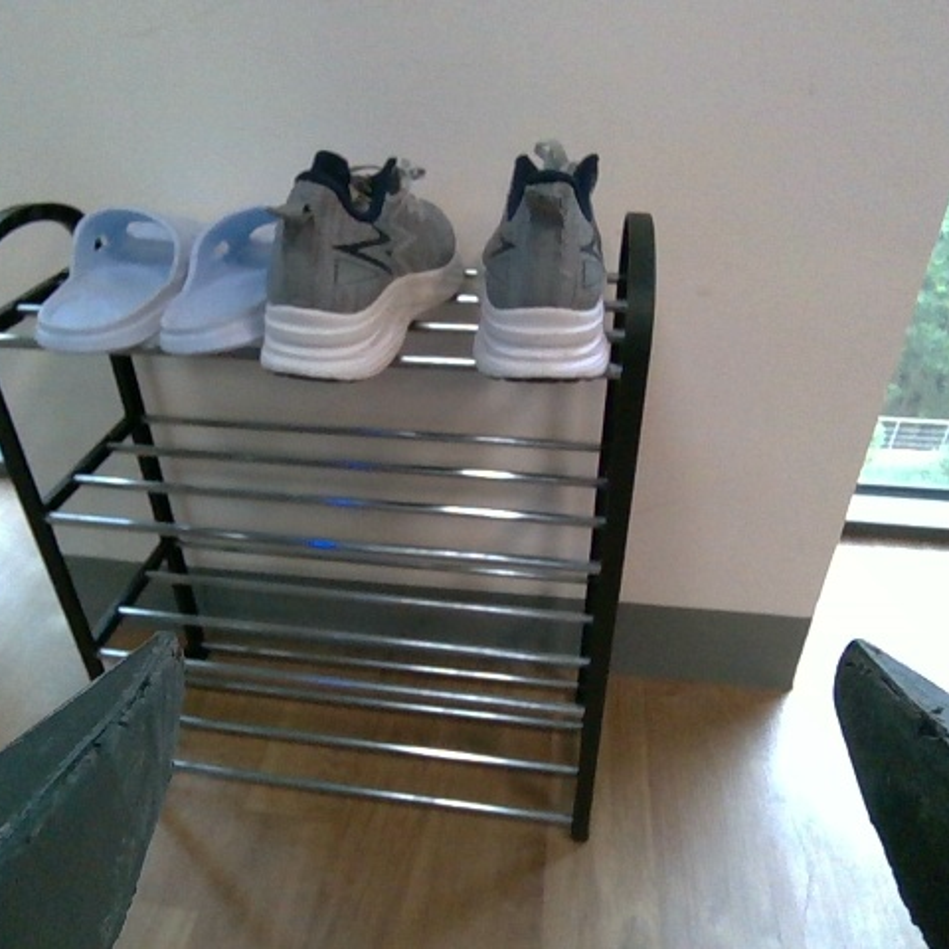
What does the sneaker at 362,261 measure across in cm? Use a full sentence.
Edge to edge, the sneaker at 362,261 spans 13.3cm.
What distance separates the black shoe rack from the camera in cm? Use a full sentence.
Relative to the camera, the black shoe rack sits at a depth of 99.0cm.
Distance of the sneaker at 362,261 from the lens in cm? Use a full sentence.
The camera is separated from the sneaker at 362,261 by 48.6cm.
